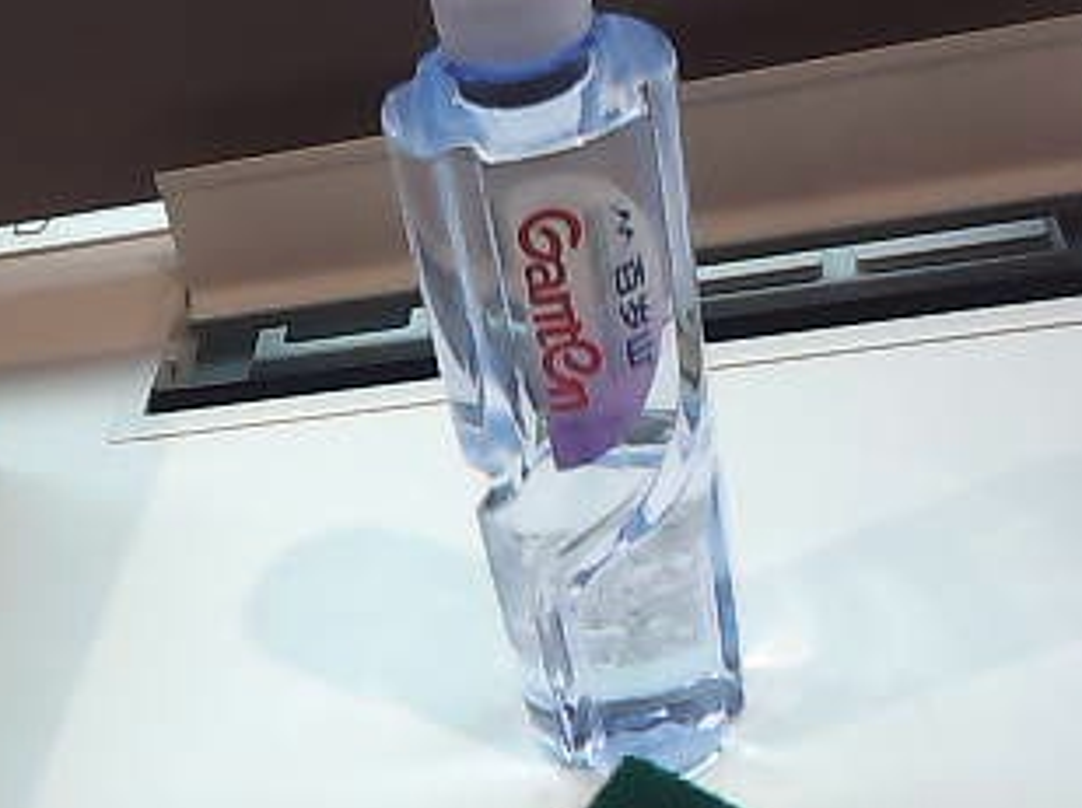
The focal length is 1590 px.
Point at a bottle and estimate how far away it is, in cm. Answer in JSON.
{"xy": [533, 127], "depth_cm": 31.9}
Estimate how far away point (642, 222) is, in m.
0.330
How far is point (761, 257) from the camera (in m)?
0.620
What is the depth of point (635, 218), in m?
0.328
